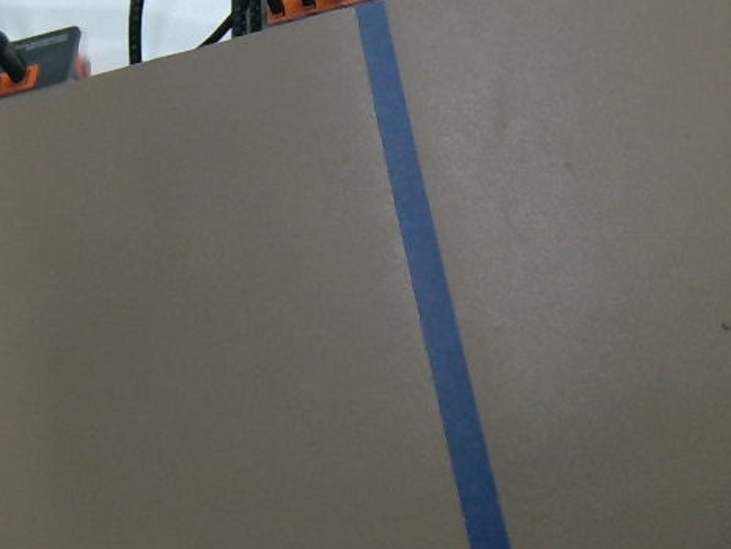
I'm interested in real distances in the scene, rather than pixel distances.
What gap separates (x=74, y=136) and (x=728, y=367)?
8.61 inches

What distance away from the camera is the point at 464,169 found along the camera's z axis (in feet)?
0.743

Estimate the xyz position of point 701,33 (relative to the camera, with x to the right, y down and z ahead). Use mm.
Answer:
(107, -76, 231)

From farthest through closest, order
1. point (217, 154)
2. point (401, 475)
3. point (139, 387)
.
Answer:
point (217, 154)
point (139, 387)
point (401, 475)

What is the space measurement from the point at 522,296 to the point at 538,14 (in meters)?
0.099

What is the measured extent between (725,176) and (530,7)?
0.085m

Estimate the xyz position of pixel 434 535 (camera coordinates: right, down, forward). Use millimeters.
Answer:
(18, 69, 189)

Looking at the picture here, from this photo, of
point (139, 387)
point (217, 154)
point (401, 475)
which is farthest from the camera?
point (217, 154)

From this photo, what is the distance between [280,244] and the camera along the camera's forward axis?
227 mm

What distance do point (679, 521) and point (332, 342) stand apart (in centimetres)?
10.4

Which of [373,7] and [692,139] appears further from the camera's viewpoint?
[373,7]

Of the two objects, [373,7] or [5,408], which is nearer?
[5,408]

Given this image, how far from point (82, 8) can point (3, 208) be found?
0.666ft

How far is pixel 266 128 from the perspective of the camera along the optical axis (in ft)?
0.797

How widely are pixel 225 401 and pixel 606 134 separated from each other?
5.52 inches

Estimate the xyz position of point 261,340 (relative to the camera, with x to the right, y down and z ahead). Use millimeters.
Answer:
(-31, 20, 216)

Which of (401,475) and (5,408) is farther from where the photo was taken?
(5,408)

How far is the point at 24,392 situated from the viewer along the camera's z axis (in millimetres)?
222

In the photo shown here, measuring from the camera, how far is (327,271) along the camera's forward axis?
22.1 cm

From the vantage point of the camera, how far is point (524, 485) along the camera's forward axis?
190mm

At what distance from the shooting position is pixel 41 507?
0.682 ft

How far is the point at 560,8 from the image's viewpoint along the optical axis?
0.793 feet

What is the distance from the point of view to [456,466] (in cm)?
19.5
